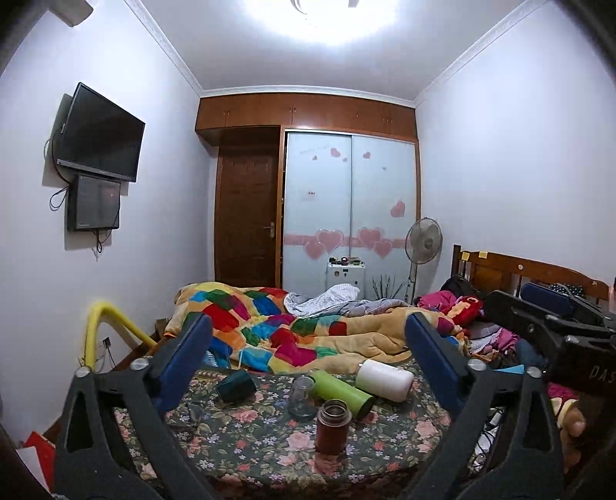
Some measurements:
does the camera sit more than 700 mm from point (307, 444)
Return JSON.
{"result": false}
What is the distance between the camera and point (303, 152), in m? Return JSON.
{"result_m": 2.410}
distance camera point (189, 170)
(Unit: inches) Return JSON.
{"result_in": 91.8}
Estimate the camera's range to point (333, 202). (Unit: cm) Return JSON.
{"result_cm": 246.8}
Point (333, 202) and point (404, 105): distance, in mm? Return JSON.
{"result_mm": 1569}
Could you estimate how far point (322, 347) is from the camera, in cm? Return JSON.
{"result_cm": 92.2}
